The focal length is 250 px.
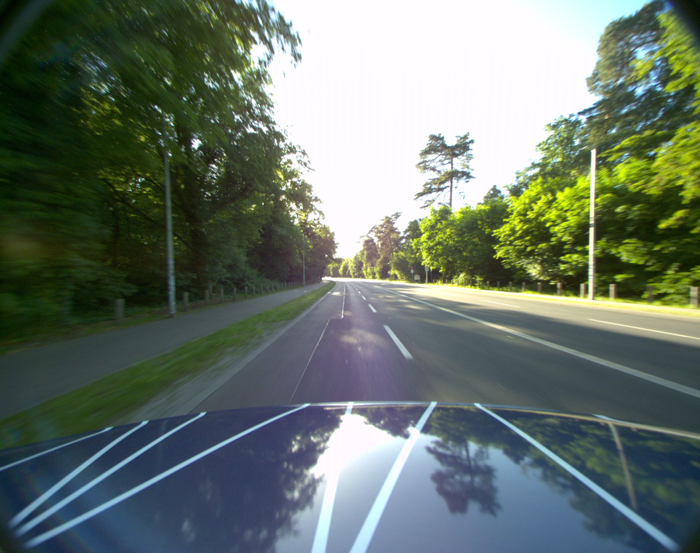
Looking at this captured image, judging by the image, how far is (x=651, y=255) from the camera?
12.5 meters

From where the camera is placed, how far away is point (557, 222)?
1726 centimetres

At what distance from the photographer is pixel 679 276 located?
12459 millimetres

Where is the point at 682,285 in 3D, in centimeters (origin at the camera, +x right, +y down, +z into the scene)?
(1478, 29, 1097)

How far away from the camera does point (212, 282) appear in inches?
640

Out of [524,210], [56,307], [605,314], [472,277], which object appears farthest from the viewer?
[472,277]

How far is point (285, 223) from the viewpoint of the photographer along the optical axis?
1220 inches

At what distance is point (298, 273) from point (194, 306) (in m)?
31.4

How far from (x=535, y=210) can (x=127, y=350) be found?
27.2 metres

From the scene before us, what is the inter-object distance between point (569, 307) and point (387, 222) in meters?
57.3

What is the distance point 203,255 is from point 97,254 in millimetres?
6883

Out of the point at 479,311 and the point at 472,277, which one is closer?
the point at 479,311

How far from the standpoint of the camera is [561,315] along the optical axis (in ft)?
30.2

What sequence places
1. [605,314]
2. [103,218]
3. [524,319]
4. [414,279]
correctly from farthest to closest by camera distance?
[414,279] > [103,218] > [605,314] > [524,319]

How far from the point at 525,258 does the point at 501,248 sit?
320 cm

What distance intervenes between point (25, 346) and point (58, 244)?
8.24 ft

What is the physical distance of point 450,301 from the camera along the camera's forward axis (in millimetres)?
14194

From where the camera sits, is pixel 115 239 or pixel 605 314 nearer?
pixel 605 314

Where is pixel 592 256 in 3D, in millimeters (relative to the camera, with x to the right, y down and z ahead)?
(13627, -1258, 13895)

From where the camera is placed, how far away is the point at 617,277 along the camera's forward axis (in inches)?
596

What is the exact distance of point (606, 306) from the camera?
38.7 ft

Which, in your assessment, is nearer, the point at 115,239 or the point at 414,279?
the point at 115,239

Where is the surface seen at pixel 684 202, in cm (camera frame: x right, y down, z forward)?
(1618, -375, 1195)
